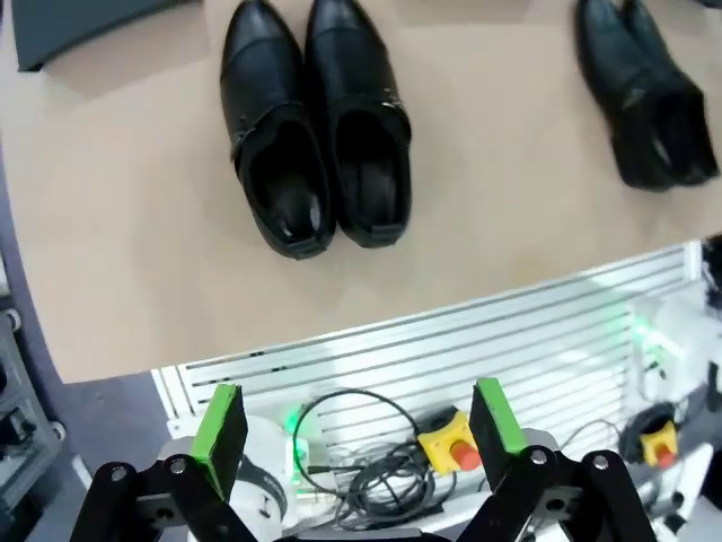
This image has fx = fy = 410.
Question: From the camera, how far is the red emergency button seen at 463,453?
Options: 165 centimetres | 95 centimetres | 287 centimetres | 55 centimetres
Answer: 55 centimetres

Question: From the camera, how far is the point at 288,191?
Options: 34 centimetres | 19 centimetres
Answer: 34 centimetres

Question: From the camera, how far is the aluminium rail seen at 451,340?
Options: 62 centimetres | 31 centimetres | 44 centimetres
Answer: 62 centimetres

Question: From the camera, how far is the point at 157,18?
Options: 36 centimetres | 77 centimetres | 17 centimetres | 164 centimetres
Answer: 36 centimetres

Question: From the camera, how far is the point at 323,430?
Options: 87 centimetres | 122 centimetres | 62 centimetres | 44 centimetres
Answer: 62 centimetres

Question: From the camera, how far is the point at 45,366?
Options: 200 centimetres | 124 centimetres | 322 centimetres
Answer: 124 centimetres

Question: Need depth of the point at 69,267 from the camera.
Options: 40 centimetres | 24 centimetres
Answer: 40 centimetres

